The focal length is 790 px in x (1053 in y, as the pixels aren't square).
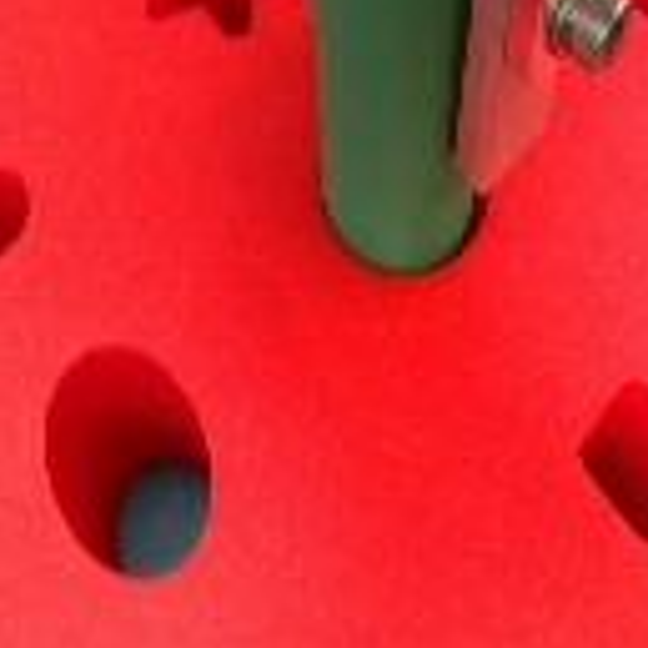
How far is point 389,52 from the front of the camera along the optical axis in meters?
0.120

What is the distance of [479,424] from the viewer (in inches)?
5.71

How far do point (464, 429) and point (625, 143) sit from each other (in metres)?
0.062

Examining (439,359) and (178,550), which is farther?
(178,550)

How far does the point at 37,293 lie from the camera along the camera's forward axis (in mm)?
159

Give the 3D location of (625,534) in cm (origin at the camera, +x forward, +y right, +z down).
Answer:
(13.7, 5.2, 2.7)

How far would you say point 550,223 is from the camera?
159 mm

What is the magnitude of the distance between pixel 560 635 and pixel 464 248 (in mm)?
58

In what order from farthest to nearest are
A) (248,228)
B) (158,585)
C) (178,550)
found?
(178,550), (248,228), (158,585)

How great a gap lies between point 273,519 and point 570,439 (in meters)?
0.054

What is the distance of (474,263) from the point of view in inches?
6.15

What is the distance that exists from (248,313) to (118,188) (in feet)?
0.120

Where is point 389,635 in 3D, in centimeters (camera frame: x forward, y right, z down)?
(13.4, 1.1, 3.8)

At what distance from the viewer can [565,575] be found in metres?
0.135

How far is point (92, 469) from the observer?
0.172 m

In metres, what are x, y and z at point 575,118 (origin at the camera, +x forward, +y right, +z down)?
(0.167, 0.055, -0.034)

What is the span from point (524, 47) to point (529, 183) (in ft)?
0.180

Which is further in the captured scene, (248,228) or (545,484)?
(248,228)

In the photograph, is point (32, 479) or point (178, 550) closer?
point (32, 479)

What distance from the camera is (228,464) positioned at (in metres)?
0.145

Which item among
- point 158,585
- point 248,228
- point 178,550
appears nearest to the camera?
point 158,585

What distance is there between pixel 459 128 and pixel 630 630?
69mm

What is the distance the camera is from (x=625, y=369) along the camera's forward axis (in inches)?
5.80
